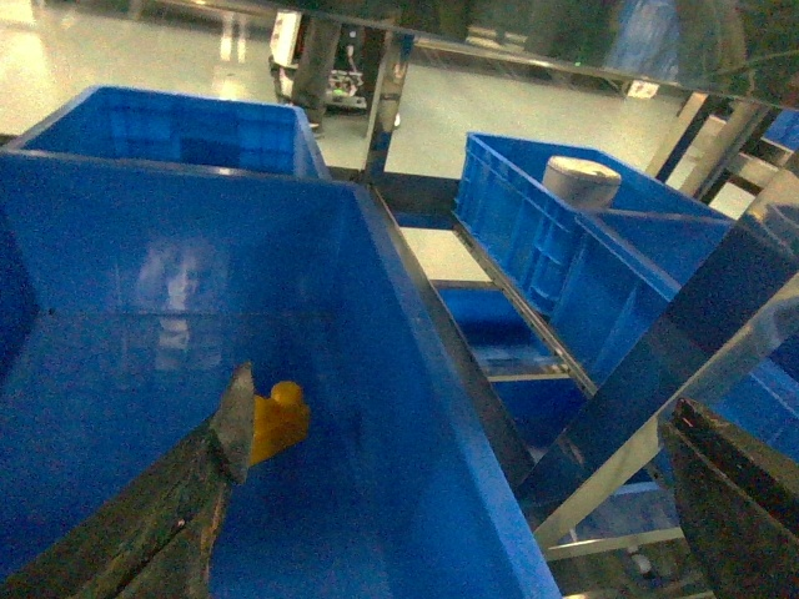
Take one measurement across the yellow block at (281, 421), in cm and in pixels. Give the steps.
Actual span ≈ 6.3 cm
Edge pixels: (279, 452), (284, 381)
Span in pixels = √((284 − 279)² + (452 − 381)²) = 71 px
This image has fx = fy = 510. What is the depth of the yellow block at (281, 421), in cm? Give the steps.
Distance = focal length × actual span ÷ span in pixels = 510 × 6.3 ÷ 71 = 45.3 cm
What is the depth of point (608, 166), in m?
1.041
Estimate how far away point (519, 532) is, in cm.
23.4
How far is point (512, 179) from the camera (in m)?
0.822
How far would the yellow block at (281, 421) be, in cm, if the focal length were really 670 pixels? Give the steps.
Distance = focal length × actual span ÷ span in pixels = 670 × 6.3 ÷ 71 = 59.5 cm
